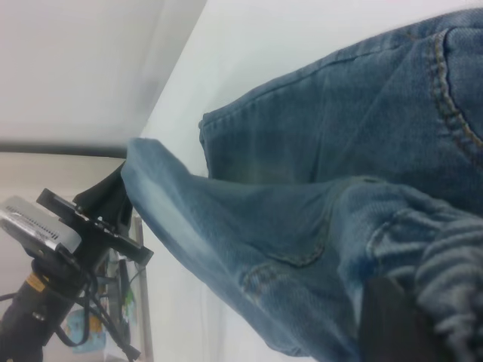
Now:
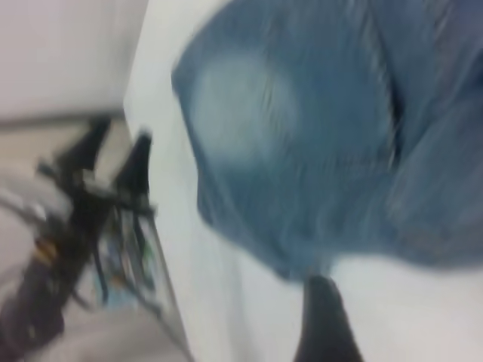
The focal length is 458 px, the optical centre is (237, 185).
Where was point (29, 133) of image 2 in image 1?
[38, 162]
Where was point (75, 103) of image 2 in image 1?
[87, 140]
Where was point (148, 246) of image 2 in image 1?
[130, 291]
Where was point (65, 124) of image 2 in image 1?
[73, 158]
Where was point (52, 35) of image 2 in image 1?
[79, 76]
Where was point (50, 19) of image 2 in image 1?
[81, 61]
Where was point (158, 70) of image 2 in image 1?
[173, 121]
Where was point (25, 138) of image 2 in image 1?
[32, 166]
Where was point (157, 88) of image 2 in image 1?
[170, 137]
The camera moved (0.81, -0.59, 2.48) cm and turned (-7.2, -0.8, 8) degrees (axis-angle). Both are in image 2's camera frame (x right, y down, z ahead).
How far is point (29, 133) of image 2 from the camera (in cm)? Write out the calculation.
Same point in image 1: (38, 162)
Lens distortion: small
Corrected for the turn = (38, 162) rotated by (7.2, 0.8, -8) degrees = (38, 132)
Disparity in x = 38 - 29 = 9 px, too small to triangulate
Depth ≈ 98.2 cm
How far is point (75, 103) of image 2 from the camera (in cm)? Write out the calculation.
Same point in image 1: (87, 140)
Lens distortion: small
Corrected for the turn = (87, 140) rotated by (7.2, 0.8, -8) degrees = (83, 103)
Disparity in x = 83 - 75 = 8 px, too small to triangulate
Depth ≈ 100.3 cm
